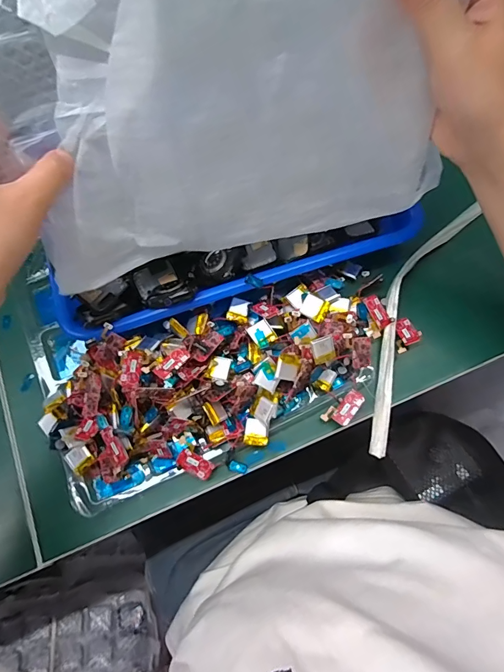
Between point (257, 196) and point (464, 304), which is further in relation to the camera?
point (464, 304)

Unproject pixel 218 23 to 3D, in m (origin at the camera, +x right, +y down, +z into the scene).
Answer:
(-0.018, -0.167, 0.217)

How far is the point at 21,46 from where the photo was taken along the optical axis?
8.90 inches

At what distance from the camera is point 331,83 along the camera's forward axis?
9.79 inches

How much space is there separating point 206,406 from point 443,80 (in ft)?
0.856

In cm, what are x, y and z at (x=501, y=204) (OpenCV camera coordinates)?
(16.9, -8.9, 27.5)

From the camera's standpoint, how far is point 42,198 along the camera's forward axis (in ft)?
0.783

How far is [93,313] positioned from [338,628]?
0.918 ft

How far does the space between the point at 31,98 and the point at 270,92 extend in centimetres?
14.3

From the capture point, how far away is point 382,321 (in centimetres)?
35.2

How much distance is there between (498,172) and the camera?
0.847 feet

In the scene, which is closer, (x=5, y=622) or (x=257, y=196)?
(x=257, y=196)

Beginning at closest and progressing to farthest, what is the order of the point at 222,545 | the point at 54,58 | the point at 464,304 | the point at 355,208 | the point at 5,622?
the point at 54,58, the point at 355,208, the point at 464,304, the point at 222,545, the point at 5,622

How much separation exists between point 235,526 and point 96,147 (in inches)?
16.35

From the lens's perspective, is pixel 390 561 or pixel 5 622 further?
pixel 5 622

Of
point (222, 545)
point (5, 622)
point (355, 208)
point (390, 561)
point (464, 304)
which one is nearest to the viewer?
point (390, 561)

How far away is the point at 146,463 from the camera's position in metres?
0.325

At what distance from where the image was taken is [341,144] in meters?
0.277

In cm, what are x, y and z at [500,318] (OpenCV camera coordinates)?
(22.3, -1.6, 36.4)

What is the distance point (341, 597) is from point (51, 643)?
76.6cm

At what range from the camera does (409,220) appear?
0.360 metres

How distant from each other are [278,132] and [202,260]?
5.20 inches

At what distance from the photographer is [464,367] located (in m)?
0.391
